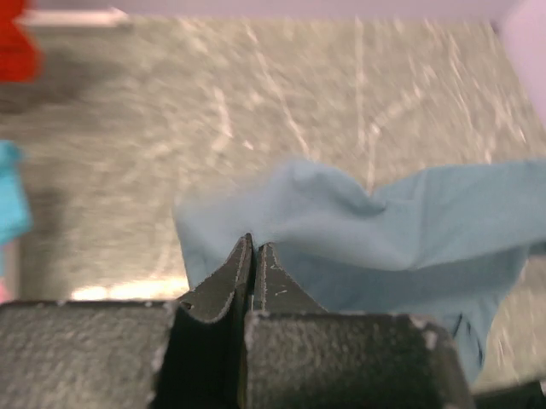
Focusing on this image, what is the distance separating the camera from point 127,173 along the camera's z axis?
0.499 m

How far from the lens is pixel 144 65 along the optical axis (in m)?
0.574

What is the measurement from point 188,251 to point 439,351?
460 millimetres

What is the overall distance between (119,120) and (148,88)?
0.077 m

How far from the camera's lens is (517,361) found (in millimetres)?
484

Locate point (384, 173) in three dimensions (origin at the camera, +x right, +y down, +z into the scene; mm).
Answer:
(191, -57, 566)

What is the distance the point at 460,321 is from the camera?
18.94 inches

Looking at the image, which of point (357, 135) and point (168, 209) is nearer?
point (168, 209)

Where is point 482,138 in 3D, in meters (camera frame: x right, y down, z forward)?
(0.400, -0.130, 0.628)

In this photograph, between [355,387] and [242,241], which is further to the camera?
[242,241]

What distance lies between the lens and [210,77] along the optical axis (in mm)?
585

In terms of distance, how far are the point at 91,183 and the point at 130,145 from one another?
82 millimetres

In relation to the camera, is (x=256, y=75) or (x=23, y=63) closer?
(x=23, y=63)

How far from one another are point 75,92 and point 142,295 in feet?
1.145

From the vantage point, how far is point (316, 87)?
612mm

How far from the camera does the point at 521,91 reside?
69.1 centimetres

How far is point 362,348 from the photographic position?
3.1 cm
